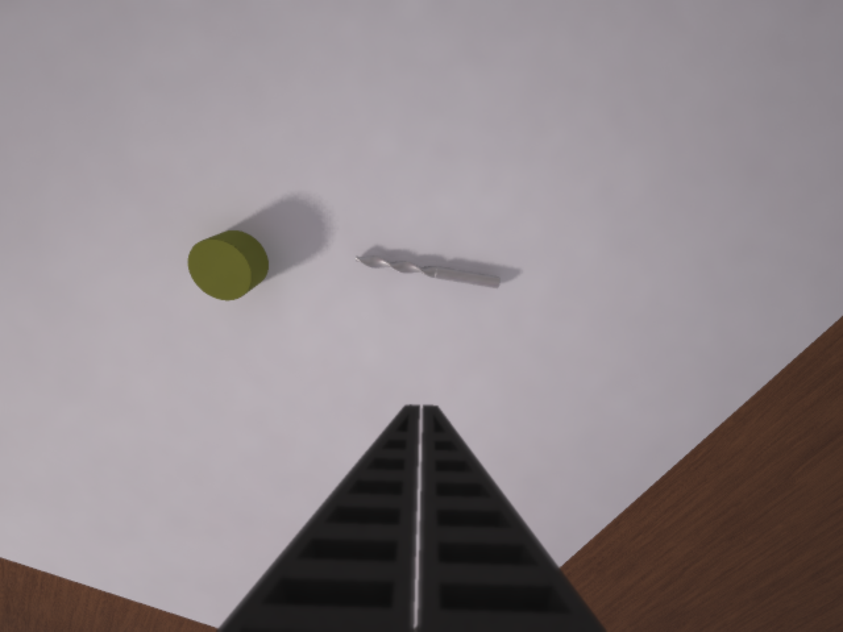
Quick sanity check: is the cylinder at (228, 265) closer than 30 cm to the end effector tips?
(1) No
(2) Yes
2

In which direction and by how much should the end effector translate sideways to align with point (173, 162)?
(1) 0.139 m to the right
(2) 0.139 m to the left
2

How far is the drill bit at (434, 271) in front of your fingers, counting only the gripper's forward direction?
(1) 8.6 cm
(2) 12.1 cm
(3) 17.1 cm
2

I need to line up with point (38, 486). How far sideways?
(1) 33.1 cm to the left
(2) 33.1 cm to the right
1

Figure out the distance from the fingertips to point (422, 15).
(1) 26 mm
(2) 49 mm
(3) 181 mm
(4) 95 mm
3

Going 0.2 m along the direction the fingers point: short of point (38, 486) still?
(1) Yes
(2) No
2

